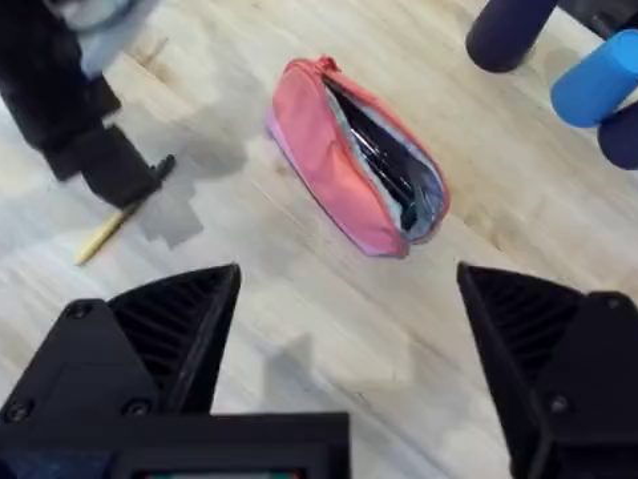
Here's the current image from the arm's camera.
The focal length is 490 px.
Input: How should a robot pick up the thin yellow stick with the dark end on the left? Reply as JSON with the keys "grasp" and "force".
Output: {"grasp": "pinch across its thin middle", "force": "light"}
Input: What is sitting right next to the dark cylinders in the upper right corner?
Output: a bright blue cylinder
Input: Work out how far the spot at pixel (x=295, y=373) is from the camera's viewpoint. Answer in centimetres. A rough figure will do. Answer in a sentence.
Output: The estimated depth of the spot at pixel (x=295, y=373) from the camera is 50 cm.
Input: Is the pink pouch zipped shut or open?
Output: The pink pouch is unzipped and open.
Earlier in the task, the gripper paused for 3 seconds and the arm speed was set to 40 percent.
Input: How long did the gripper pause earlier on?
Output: The gripper paused for 3 seconds.
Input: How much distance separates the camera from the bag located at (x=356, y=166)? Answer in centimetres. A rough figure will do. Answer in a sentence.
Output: The z-distance from the camera to the bag located at (x=356, y=166) is 47 cm.
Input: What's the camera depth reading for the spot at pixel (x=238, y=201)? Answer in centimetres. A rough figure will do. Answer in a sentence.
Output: The spot at pixel (x=238, y=201) has a depth from the camera of 53 cm.
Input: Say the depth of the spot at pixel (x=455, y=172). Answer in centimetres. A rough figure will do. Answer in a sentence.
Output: Along the camera's viewing axis, the spot at pixel (x=455, y=172) is 55 cm out.
